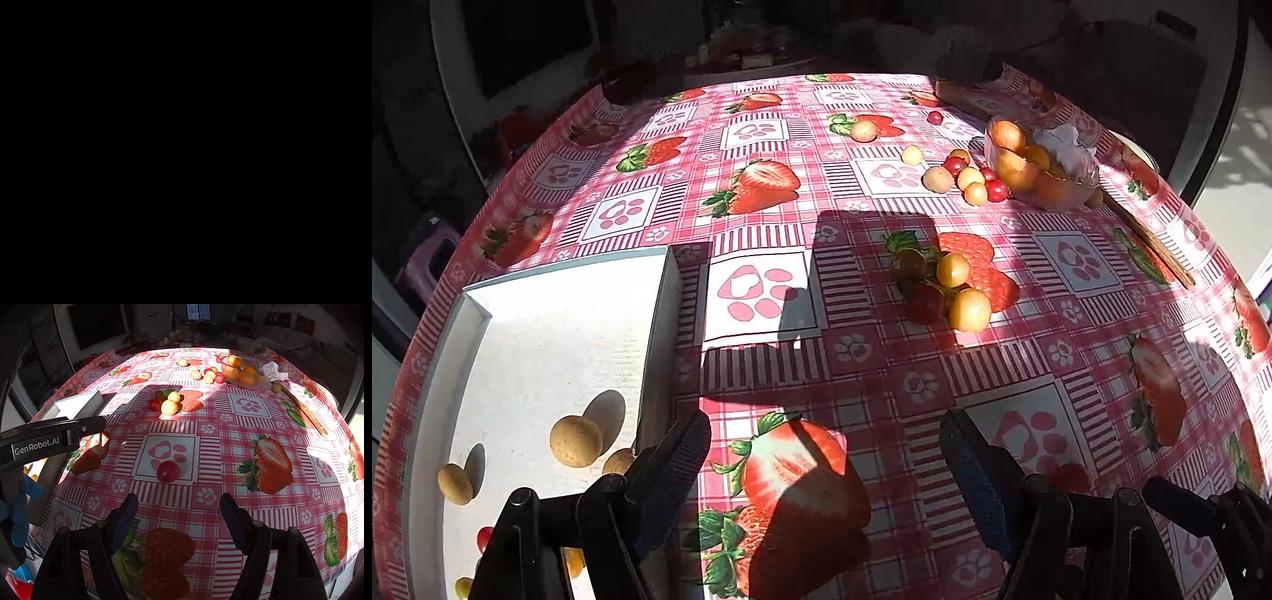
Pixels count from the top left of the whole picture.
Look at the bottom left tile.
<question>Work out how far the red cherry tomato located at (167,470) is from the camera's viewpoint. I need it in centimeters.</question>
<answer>13.5 cm.</answer>
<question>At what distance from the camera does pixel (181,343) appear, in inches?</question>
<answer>50.3 in.</answer>
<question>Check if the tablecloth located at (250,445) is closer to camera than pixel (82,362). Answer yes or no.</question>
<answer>Yes.</answer>
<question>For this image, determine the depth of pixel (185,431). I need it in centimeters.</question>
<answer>18.6 cm.</answer>
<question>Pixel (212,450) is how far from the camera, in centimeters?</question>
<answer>16.3 cm.</answer>
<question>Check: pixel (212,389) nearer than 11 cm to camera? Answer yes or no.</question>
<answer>No.</answer>
